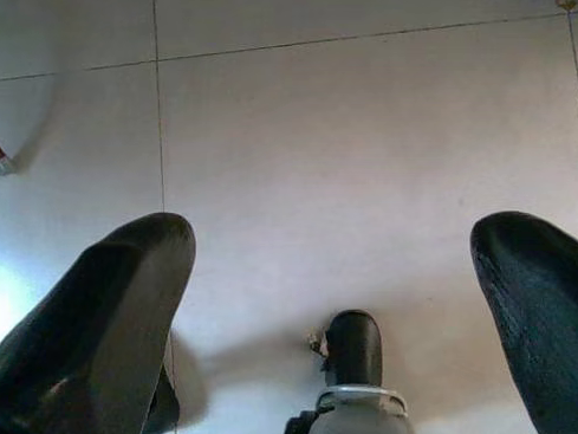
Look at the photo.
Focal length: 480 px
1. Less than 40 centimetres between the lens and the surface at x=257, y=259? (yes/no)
no
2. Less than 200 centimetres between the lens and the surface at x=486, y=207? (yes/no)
yes
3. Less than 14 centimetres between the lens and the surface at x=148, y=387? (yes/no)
yes
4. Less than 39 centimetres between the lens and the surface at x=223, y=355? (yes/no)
no
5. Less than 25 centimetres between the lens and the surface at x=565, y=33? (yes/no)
no
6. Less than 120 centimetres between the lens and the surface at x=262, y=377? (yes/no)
yes
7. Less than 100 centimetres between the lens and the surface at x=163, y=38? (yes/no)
yes
